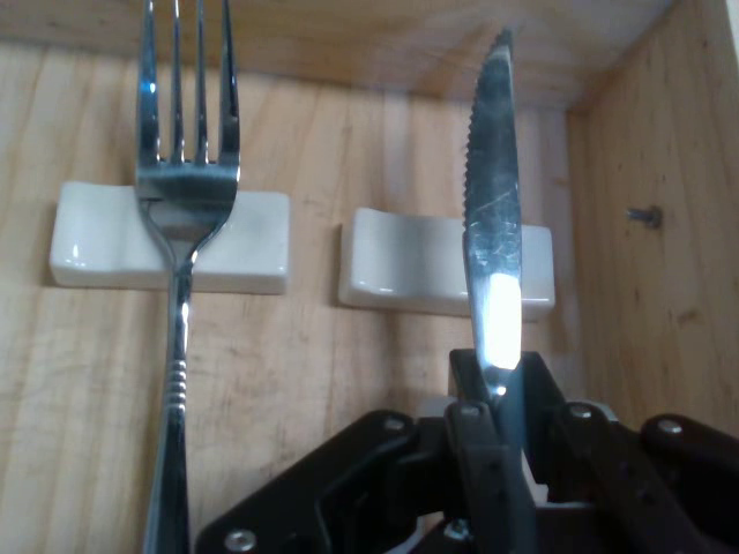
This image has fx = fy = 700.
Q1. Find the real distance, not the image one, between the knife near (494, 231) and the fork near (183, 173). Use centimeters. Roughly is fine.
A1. 11 cm.

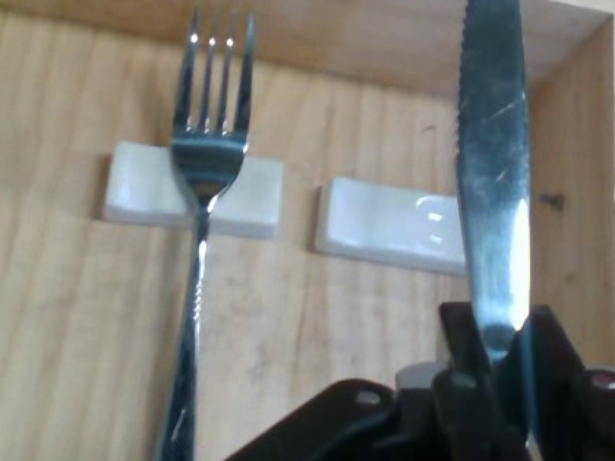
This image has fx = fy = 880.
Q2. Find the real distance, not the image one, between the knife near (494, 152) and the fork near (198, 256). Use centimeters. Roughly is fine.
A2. 22 cm.

